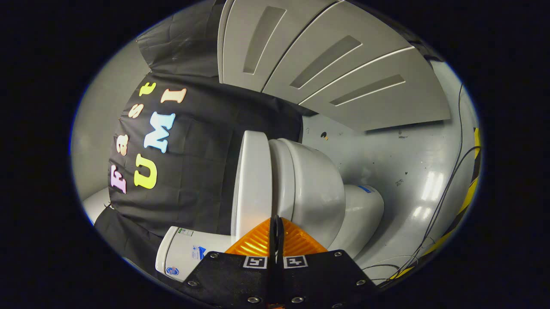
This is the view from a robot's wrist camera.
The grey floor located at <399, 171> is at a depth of 34.9 cm.
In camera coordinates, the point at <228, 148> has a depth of 99.6 cm.
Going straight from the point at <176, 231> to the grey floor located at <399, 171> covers 88.9 cm.
